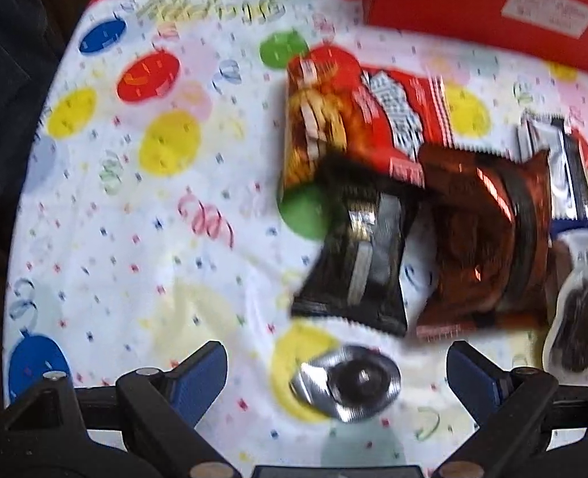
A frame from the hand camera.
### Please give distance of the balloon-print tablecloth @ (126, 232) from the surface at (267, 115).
11.0 centimeters

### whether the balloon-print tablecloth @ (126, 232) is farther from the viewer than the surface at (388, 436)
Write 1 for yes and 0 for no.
1

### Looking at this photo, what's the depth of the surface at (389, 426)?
18.6 centimeters

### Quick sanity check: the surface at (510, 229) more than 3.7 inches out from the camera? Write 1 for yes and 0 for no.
1

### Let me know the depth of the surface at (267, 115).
25.7 centimeters

